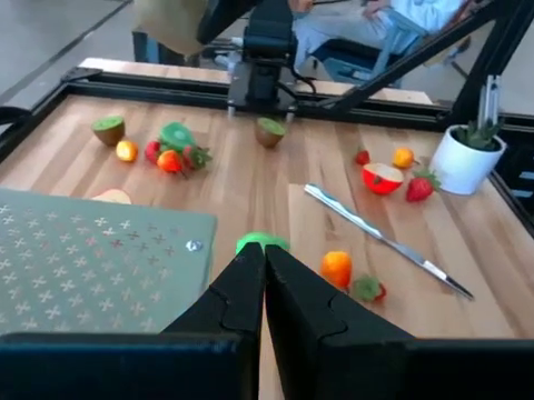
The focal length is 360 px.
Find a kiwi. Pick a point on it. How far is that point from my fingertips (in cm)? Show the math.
Where the fingertips would meet: at (262, 265), depth ≈ 11.0 cm
Kiwi: at (109, 127), depth ≈ 53.5 cm
Forward = object depth - fingertip depth = 53.5 - 11.0 = 42.5 cm
Right of the fingertips ≈ -18.8 cm
Down from the fingertips ≈ -13.2 cm
Distance = sqrt(forward^2 + right^2 + down^2) = sqrt(42.5^2 + (-18.8)^2 + (-13.2)^2) = 48.3 cm
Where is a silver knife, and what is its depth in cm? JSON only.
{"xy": [314, 190], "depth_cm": 49.2}
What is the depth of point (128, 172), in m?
0.511
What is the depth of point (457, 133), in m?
0.511
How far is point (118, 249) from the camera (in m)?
0.208
